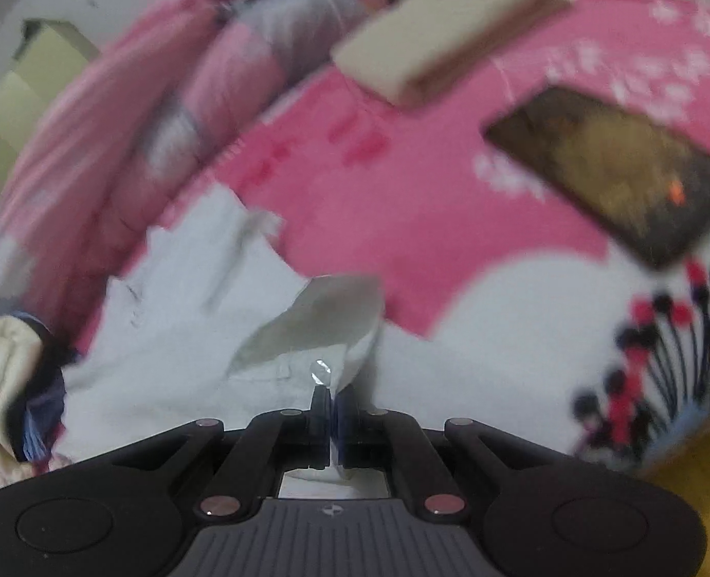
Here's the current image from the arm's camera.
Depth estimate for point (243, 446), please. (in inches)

3.1 in

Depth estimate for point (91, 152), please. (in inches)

22.0 in

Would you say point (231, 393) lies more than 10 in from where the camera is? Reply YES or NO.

NO

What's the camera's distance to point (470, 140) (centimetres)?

24.6 cm

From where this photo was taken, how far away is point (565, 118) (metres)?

0.188 m

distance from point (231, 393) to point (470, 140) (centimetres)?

22.1 cm

